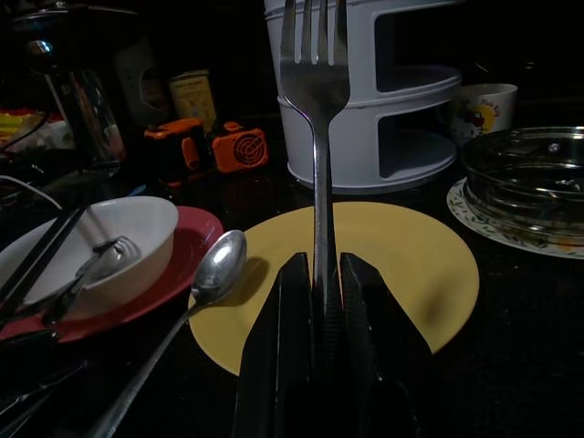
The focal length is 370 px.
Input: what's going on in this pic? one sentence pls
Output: A gripper holds a metal fork upright in front of a yellow plate on a dark, cluttered counter with other dishes and utensils around.
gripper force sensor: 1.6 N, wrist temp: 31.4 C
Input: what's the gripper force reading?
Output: 1.6 N
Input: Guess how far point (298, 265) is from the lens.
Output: approx. 9.1cm
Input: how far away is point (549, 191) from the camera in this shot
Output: approx. 28.8cm
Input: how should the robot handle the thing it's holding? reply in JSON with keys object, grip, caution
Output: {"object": "metal fork", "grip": "keep a firm pinch on the handle", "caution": "keep the tines away from people and nearby dishes"}
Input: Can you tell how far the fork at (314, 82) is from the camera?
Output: approx. 13.5cm
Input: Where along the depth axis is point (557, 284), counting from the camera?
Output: approx. 26.7cm
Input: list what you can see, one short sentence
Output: There's a fork, a spoon, a yellow plate, a white bowl on a red plate, a grey shelved organizer, a mug, a glass dish and some orange-and-black items.
